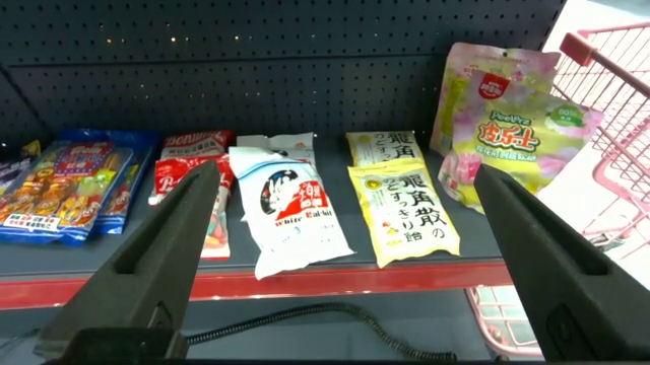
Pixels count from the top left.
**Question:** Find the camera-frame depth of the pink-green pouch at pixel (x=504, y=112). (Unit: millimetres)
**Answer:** 455 mm

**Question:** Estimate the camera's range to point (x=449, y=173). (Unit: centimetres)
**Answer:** 54.4 cm

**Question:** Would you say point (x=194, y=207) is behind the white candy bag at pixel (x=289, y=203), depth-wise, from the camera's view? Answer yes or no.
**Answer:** No

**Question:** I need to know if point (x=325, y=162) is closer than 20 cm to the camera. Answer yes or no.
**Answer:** No

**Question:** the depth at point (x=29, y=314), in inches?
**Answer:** 31.6 in

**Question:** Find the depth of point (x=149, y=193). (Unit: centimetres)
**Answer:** 54.4 cm

